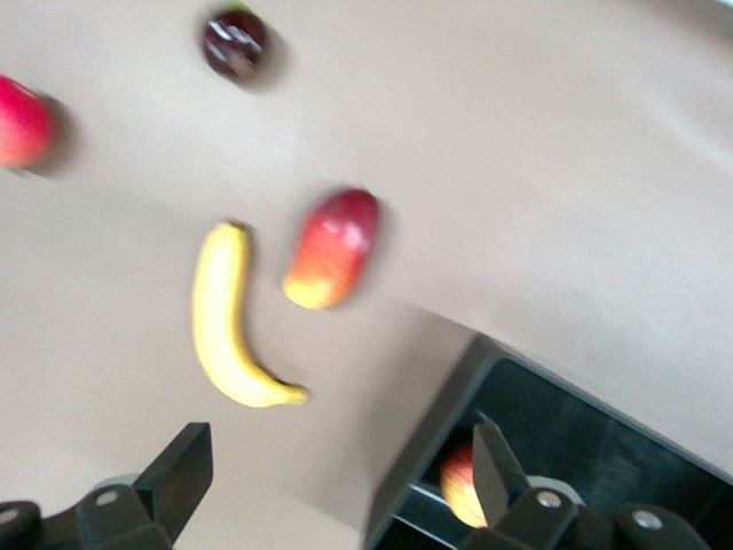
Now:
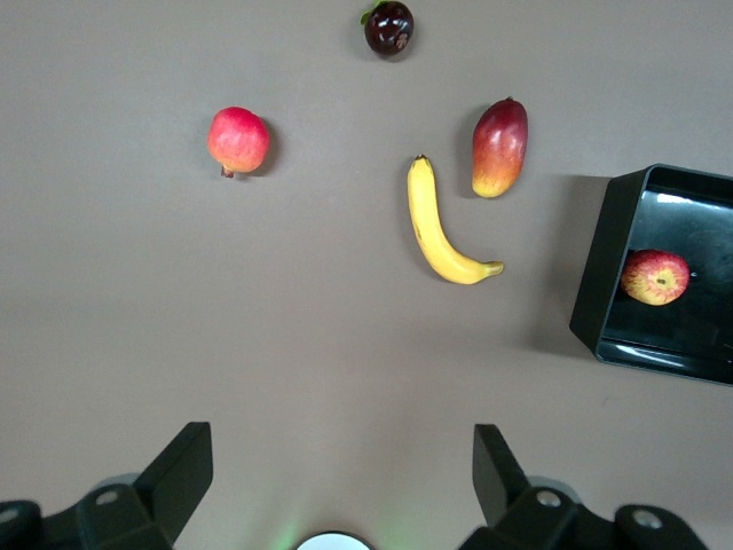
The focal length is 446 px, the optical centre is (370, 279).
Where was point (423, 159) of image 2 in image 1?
[233, 226]
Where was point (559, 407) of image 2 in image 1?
out of view
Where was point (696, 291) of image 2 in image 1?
hidden
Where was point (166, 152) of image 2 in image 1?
out of view
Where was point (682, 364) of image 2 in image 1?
out of view
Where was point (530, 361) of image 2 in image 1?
[312, 521]
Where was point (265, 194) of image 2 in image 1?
[35, 199]
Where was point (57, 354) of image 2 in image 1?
out of view
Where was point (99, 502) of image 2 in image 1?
on the gripper
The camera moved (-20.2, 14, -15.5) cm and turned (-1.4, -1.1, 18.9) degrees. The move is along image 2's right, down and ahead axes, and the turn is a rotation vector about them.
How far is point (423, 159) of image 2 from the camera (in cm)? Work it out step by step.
Match in image 1: (233, 226)
Lens distortion: small
Corrected for the turn = (233, 226) rotated by (1.4, 1.1, -18.9) degrees = (230, 261)
Disparity in x = 230 - 423 = -193 px
Pixels from centre = 230 - 370 = -140 px
Depth = (focal length * move right - pixels from centre * move ahead) / disparity = (446 * (-20.2) - (-140) * (-15.5)) / (-193) = (-9009.2 - 2170) / (-193) = -11179.2 / (-193) = 57.9 cm
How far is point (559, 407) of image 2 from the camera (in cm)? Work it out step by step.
Match in image 1: out of view, so can't triangulate
Depth ~ 66.0 cm
